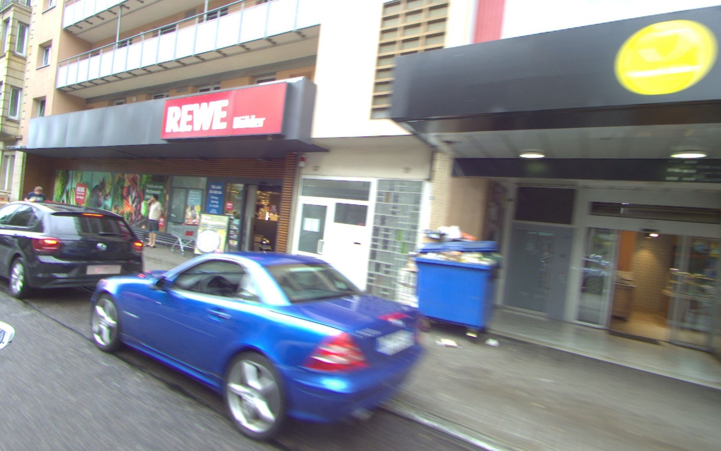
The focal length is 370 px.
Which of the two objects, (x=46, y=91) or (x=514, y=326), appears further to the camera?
(x=46, y=91)

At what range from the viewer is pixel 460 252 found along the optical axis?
5773mm

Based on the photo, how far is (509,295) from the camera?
29.7 ft

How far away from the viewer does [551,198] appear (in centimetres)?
865

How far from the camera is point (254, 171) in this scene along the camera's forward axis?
11124 mm

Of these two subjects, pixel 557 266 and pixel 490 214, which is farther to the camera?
pixel 557 266

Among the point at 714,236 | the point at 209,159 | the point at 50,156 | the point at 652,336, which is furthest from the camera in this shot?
the point at 50,156

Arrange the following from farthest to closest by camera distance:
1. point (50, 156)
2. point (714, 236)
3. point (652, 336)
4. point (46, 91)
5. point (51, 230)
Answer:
point (50, 156), point (46, 91), point (652, 336), point (714, 236), point (51, 230)

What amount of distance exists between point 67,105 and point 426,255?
65.3 ft

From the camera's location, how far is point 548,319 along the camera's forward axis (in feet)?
27.8

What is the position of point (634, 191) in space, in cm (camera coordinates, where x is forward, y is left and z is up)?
(781, -573, 89)

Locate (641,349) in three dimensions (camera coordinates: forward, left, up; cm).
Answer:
(658, -497, -195)

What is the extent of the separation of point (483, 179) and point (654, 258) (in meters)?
10.2

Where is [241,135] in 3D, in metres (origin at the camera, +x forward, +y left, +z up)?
(8.61, 2.79, 2.24)

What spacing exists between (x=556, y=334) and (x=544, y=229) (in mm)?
2708

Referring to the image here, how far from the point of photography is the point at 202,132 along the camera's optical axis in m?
9.41

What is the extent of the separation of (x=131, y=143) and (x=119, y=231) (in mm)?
6443

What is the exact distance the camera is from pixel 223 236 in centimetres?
1093

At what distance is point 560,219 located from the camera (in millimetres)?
8532

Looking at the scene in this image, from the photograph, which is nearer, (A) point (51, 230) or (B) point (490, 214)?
(A) point (51, 230)

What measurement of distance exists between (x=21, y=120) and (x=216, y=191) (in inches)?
609

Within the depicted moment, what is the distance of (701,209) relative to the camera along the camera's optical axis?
290 inches

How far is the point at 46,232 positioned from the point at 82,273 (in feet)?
2.46
